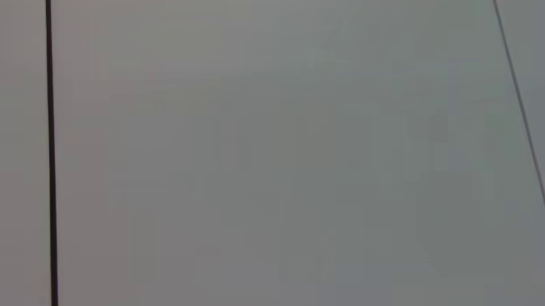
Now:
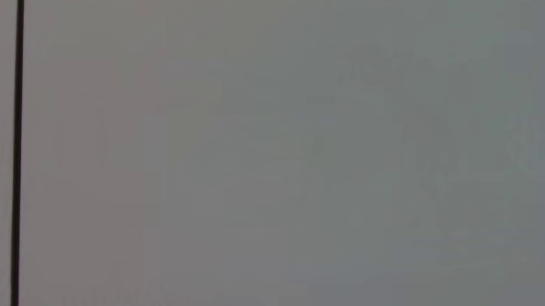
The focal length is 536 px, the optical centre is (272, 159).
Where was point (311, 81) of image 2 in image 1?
[307, 199]
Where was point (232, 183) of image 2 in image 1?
[243, 302]
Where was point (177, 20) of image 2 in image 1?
[185, 159]
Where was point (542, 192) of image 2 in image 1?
[535, 281]
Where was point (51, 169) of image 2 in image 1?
out of view
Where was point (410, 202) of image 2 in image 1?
[411, 303]
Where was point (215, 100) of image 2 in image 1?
[223, 226]
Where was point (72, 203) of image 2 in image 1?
out of view
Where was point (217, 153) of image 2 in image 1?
[228, 274]
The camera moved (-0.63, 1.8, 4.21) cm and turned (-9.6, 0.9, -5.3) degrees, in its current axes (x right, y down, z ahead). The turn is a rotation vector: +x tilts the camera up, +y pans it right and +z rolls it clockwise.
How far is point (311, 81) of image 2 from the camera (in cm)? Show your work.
Match in image 1: (307, 199)
Lens distortion: small
Corrected for the turn = (307, 199) rotated by (9.6, -0.9, 5.3) degrees = (299, 112)
Disparity in y = 112 - 81 = 31 px
Pixels from centre = 112 - 159 = -47 px
Depth = (focal length * move down - pixels from centre * move ahead) / disparity = (536 * 1.8 - (-47) * 4.21) / 31 = (964.8 - (-197.87)) / 31 = 1162.67 / 31 = 37.5 cm
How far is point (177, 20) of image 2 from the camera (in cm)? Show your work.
Match in image 1: (185, 159)
Lens distortion: small
Corrected for the turn = (185, 159) rotated by (9.6, -0.9, 5.3) degrees = (179, 60)
Disparity in y = 60 - 20 = 40 px
Pixels from centre = 60 - 159 = -99 px
Depth = (focal length * move down - pixels from centre * move ahead) / disparity = (536 * 1.8 - (-99) * 4.21) / 40 = (964.8 - (-416.79)) / 40 = 1381.59 / 40 = 34.5 cm
